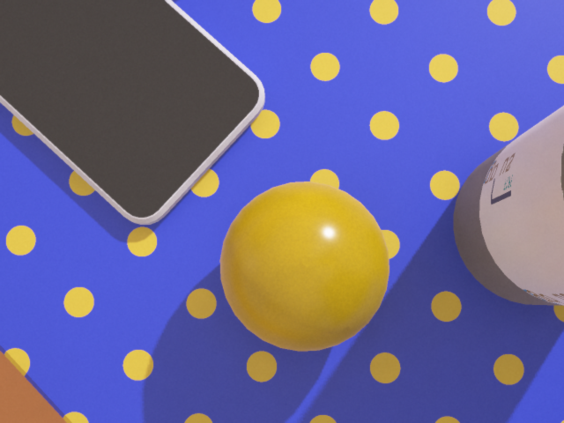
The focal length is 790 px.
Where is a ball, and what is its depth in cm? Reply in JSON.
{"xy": [304, 266], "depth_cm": 23.7}
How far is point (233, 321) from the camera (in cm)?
29.2
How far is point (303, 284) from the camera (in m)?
0.238
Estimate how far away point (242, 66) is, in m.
0.295
